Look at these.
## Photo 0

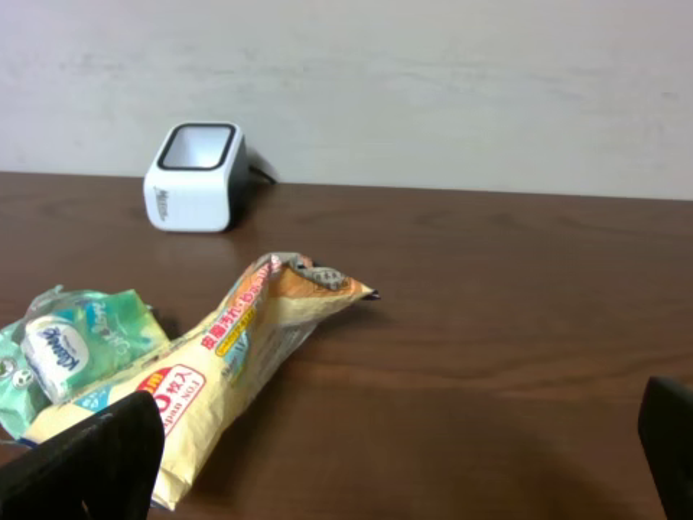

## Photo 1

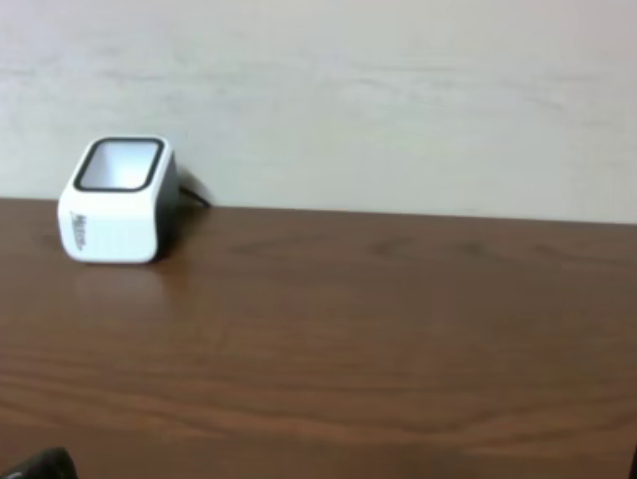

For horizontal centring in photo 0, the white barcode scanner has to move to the right.
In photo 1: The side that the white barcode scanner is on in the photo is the left.
